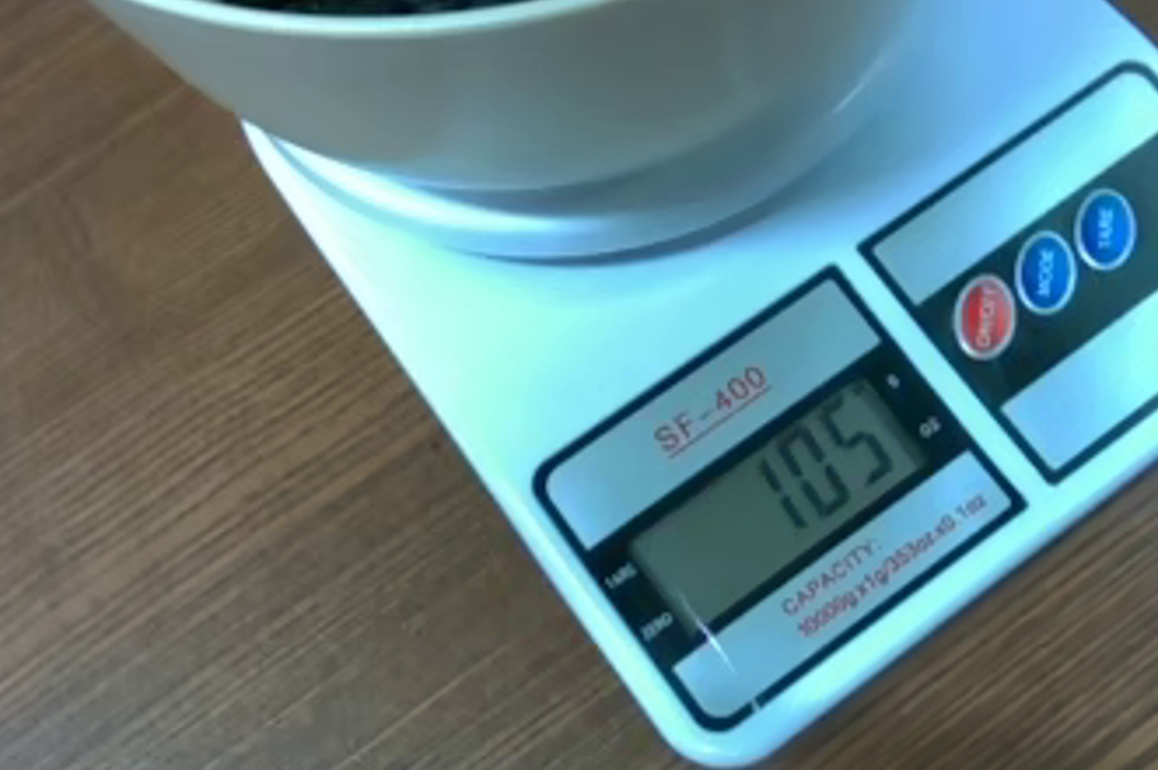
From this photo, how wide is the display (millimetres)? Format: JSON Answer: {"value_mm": 20}
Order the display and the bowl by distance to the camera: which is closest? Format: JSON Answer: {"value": "bowl"}
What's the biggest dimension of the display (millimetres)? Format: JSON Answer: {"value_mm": 50}
